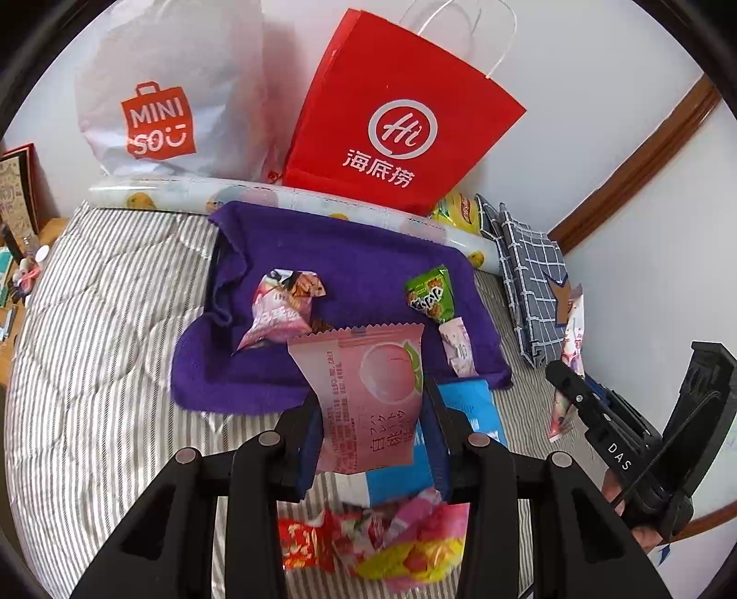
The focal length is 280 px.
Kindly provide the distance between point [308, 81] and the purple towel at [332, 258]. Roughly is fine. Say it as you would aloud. Twenty-seven centimetres.
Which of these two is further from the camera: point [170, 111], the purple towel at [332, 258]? The purple towel at [332, 258].
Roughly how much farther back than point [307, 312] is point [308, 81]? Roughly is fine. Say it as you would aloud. Six centimetres.
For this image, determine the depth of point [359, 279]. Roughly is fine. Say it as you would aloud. Thirty-four centimetres.
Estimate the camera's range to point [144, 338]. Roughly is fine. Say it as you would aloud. Nineteen centimetres.
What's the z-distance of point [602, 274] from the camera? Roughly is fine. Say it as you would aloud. Fifty-five centimetres.
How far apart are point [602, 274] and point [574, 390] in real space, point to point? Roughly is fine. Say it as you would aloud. Sixty centimetres.
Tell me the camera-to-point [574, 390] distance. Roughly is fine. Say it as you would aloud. Sixteen centimetres.
